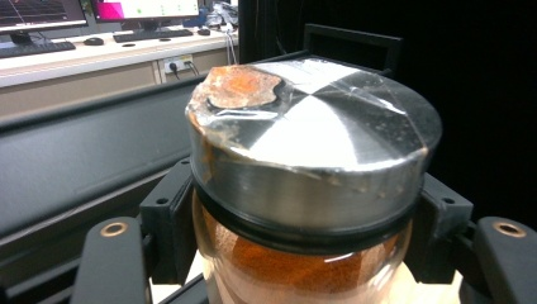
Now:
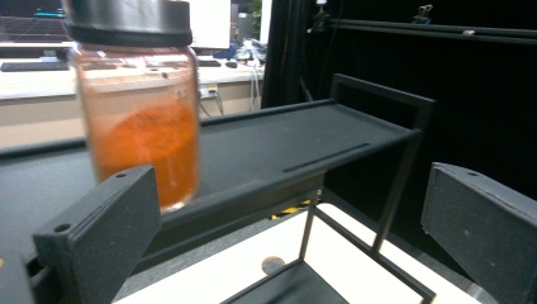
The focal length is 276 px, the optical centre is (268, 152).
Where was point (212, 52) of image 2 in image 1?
[181, 21]
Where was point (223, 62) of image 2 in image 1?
[195, 30]
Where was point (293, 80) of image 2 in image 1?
[269, 42]
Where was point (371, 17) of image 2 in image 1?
out of view
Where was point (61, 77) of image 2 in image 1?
[23, 65]
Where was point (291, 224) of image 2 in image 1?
hidden
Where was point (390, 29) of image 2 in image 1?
out of view
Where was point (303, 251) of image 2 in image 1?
hidden
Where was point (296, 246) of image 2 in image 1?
hidden
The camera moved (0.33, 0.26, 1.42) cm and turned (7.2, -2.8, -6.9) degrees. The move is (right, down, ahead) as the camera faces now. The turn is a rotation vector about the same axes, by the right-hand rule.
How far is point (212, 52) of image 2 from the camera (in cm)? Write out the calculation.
In image 1: (181, 21)
Lens distortion: small
Corrected for the turn = (181, 21) rotated by (-7.2, 2.8, 6.9) degrees = (213, 55)
Disparity in y = 55 - 52 = 3 px, too small to triangulate
Depth by eye ≈ 183.5 cm
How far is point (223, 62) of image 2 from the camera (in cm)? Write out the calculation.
In image 1: (195, 30)
Lens distortion: small
Corrected for the turn = (195, 30) rotated by (-7.2, 2.8, 6.9) degrees = (225, 64)
Disparity in x = 225 - 223 = 2 px, too small to triangulate
Depth by eye ≈ 182.2 cm
